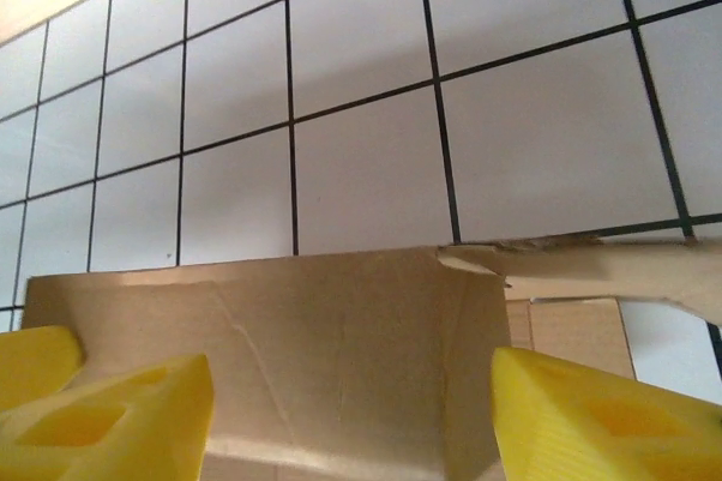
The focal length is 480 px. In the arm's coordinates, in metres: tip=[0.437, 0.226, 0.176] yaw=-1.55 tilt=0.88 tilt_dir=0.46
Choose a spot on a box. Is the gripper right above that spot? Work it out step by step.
Box: at (350, 359)
Spot straight below the gripper: (369, 374)
Error right in the image ≈ -0.004 m
Error up in the image ≈ 0.004 m
Image right, in the arm's axes = (cos(yaw), sin(yaw)) = (cos(-1.55), sin(-1.55)) = (0.021, -1.000)
Image up, in the arm's axes = (-sin(yaw), cos(yaw)) = (1.000, 0.021)
Move = error right × image right + error up × image up = -0.004 × (0.021, -1.000) + 0.004 × (1.000, 0.021) = (0.004, 0.004) m
New position = tip + move = (0.437, 0.226) + (0.004, 0.004) = (0.441, 0.230) m
Length of the move = √(0.004² + 0.004²) = 0.006 m
Lined up (within 0.02 m)? 0.006 < 0.02, so yes
